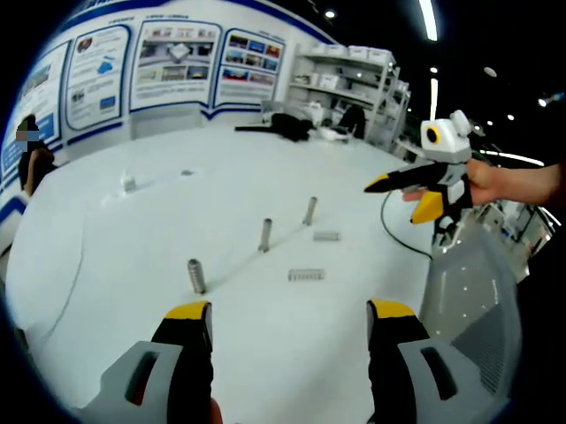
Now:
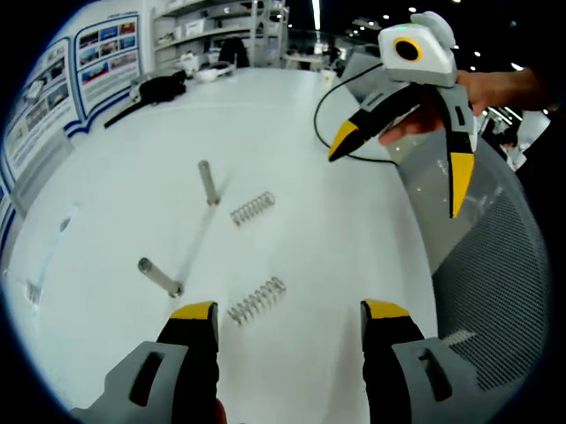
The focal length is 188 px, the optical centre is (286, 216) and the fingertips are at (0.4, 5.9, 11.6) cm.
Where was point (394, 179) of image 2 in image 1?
[424, 268]
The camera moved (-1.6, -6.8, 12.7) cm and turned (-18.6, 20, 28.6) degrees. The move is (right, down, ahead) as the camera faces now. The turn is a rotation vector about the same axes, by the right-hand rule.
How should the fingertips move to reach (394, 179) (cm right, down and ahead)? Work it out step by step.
Match in image 1: (424, 268)
Lens distortion: too large to triangulate
Depth by eye ≈ 27.6 cm
Right of the camera ≈ 18.4 cm
Down from the camera ≈ -6.2 cm
From the fingertips = (right, down, depth) − fingertips = (18.4, -6.2, 27.6) − (0.4, 5.9, 11.6) = (18.0, -12.1, 16.0) cm
Would closing now pinch that exact spot? no
